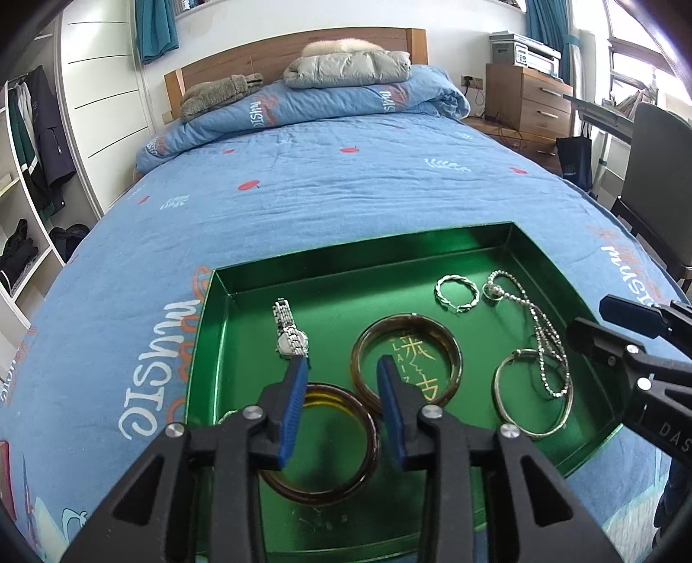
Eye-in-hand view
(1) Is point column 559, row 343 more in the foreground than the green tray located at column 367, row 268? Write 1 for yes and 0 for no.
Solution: 1
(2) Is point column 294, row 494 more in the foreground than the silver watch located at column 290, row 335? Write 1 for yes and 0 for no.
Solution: 1
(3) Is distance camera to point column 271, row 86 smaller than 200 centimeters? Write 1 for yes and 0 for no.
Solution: 1
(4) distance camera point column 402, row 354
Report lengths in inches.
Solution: Approximately 7.0 inches.
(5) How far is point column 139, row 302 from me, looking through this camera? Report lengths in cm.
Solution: Approximately 25.0 centimeters.
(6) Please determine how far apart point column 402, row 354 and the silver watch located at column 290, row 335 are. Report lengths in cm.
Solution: Approximately 8.0 centimeters.
